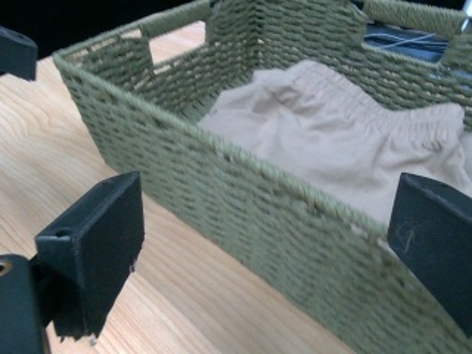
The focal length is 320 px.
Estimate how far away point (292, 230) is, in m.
0.166
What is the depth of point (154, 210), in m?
0.292
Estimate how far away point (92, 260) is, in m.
0.066
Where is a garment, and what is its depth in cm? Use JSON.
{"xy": [335, 133], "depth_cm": 28.9}
